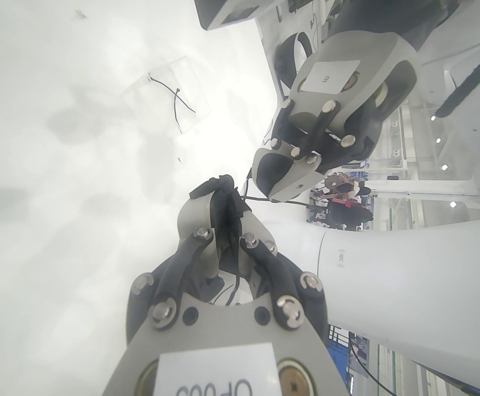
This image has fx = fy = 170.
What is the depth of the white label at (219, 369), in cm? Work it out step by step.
Physical size ~ 3.5 cm
Edge pixels: (158, 369), (276, 369)
Size in the image = 276 - 158 = 118 px
Depth = focal length * physical size / size in the image = 170 * 3.5 / 118 = 5.0 cm
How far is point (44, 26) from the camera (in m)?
0.181
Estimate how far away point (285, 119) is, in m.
0.142
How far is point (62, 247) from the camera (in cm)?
20.3
